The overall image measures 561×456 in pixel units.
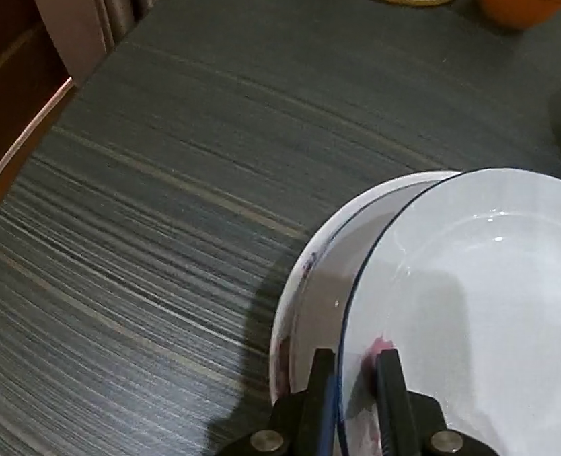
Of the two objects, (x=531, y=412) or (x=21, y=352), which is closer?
(x=531, y=412)

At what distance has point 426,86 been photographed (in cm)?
24.7

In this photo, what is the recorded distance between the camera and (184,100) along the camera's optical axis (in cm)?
22.7

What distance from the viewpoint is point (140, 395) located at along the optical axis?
168mm

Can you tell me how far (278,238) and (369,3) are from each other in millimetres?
201

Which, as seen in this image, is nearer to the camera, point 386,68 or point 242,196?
point 242,196

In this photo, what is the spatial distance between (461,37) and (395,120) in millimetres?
114

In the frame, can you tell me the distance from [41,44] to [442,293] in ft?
2.867

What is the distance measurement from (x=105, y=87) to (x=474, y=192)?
0.213 meters

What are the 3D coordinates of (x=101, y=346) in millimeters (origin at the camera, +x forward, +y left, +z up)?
(175, 85, -53)

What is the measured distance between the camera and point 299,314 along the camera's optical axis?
0.152m

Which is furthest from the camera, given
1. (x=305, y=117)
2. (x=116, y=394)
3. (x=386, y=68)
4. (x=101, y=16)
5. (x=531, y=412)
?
(x=101, y=16)

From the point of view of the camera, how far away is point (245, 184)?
0.210 m

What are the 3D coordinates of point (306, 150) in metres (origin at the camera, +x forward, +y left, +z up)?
(0.220, -0.013, 0.041)

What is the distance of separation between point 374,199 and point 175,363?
0.114 meters

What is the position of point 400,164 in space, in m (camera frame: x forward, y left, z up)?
(0.223, -0.066, 0.036)

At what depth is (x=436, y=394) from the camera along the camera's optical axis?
125 mm

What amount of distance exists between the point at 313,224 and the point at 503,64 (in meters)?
0.207

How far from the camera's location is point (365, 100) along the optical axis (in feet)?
0.777

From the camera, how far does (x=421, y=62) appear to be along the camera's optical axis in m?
0.256

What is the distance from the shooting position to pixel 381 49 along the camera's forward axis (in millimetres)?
256

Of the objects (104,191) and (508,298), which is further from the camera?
(104,191)

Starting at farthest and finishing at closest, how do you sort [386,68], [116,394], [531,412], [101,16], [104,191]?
[101,16]
[386,68]
[104,191]
[116,394]
[531,412]
